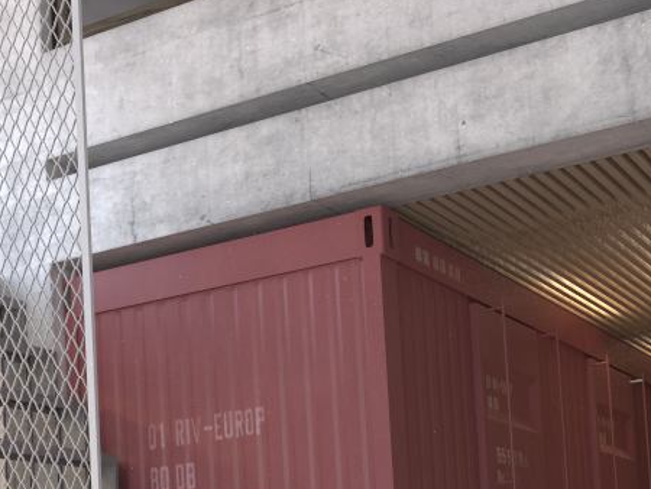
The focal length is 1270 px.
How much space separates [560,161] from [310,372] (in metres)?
1.48

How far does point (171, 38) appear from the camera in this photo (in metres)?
6.71

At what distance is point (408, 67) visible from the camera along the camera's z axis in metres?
6.12

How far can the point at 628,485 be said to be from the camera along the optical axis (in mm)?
8665

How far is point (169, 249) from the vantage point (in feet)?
21.9

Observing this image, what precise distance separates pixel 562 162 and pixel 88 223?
2060 mm

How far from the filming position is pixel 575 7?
5.65m

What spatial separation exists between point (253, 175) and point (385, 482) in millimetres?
1619

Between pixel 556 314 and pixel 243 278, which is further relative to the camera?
pixel 556 314

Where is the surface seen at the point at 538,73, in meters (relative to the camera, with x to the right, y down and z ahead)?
(0.90, -0.70, 5.61)

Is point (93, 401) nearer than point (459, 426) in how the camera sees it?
Yes

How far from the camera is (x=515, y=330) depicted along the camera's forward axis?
724 centimetres

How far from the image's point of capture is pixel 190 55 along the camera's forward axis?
662 centimetres

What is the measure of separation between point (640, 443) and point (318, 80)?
4.38 metres

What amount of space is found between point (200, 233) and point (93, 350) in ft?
4.42

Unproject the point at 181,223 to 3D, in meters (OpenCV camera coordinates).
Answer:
(-0.70, -0.09, 6.43)

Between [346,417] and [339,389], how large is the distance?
0.14 m

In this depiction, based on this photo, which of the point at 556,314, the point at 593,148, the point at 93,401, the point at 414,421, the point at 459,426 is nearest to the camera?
the point at 93,401

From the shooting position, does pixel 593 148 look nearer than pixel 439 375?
Yes

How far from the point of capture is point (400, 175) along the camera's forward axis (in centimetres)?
585

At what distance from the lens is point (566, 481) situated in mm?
7172

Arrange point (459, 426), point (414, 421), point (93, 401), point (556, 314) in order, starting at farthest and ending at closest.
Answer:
point (556, 314), point (459, 426), point (414, 421), point (93, 401)

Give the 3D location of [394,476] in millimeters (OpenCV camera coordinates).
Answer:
(308, 1028, 5641)
